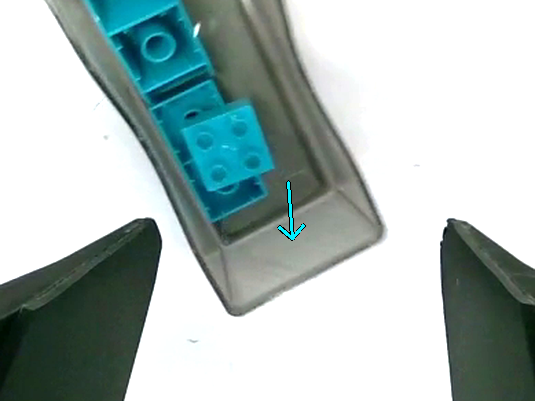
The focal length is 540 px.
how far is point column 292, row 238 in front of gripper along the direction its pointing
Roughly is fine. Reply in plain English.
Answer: Approx. 7 centimetres.
